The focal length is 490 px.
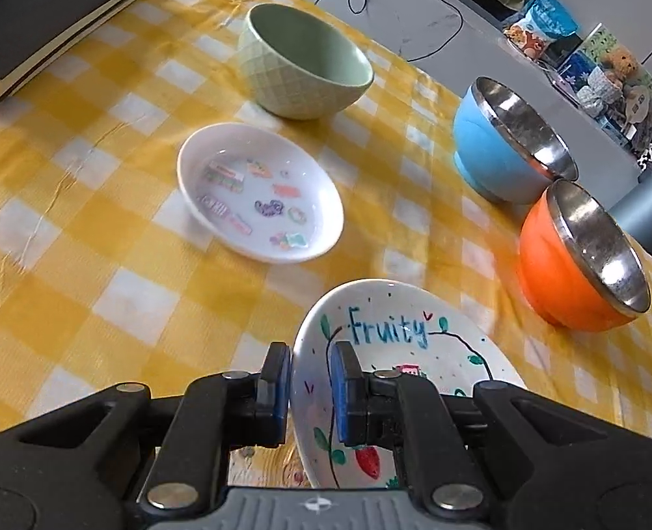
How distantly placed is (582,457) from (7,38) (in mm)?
289

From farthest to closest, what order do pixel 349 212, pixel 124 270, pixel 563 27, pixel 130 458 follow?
pixel 563 27 > pixel 349 212 > pixel 124 270 > pixel 130 458

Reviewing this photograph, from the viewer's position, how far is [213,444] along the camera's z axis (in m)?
0.075

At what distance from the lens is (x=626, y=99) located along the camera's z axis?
4.842 feet

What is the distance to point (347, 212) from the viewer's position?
0.294 meters

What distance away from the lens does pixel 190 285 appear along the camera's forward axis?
20.8cm

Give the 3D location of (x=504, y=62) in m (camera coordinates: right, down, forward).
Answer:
(0.568, -0.632, 1.365)

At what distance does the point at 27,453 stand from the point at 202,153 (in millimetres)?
206

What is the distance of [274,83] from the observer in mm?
277

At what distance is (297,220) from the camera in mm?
264

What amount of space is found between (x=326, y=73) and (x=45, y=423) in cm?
31.7

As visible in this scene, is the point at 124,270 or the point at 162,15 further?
the point at 162,15

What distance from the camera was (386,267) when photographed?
28.4 cm

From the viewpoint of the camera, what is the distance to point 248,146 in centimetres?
27.1

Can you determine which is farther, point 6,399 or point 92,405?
point 6,399

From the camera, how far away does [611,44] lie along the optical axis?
1.404 metres

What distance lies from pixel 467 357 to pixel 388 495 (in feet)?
0.520

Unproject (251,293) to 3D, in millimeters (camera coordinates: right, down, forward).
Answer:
(-34, 13, 222)

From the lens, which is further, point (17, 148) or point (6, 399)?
point (17, 148)

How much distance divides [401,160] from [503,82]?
1263 mm

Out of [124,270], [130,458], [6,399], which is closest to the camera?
[130,458]

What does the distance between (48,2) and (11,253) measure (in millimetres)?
171

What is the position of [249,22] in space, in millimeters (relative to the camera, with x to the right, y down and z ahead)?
(-47, -148, 270)
